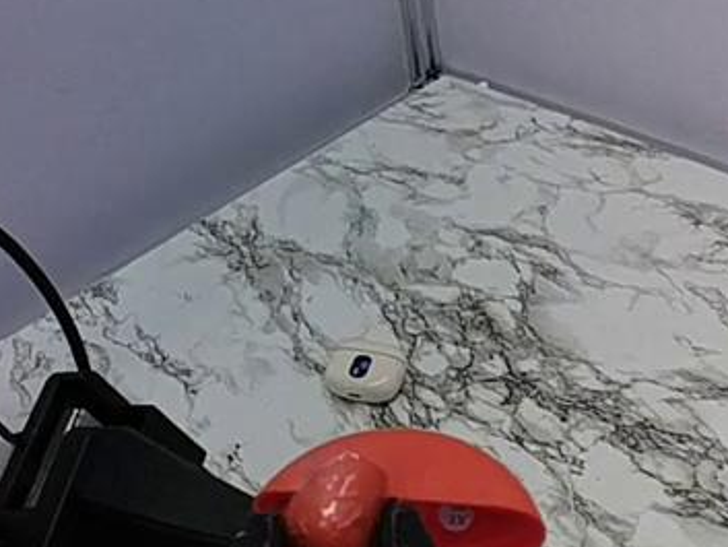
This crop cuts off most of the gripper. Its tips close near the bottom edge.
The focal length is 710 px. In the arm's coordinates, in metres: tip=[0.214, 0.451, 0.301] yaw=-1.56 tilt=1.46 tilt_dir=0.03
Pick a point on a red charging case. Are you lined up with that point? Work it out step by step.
Red charging case: pixel (481, 519)
Spot straight below the gripper: (332, 539)
Offset right in the image ≈ 0.022 m
Offset up in the image ≈ 0.006 m
Image right, in the arm's axes = (cos(yaw), sin(yaw)) = (cos(-1.56), sin(-1.56)) = (0.011, -1.000)
Image up, in the arm's axes = (-sin(yaw), cos(yaw)) = (1.000, 0.011)
Move = offset right * image right + offset up * image up = 0.022 * (0.011, -1.000) + 0.006 * (1.000, 0.011) = (0.006, -0.022) m
Goal = tip + move = (0.214, 0.451) + (0.006, -0.022) = (0.220, 0.429) m
Distance to move = sqrt(0.006^2 + (-0.022)^2) = 0.023 m
Lined up (within 0.02 m)? 0.023 >= 0.02, so no
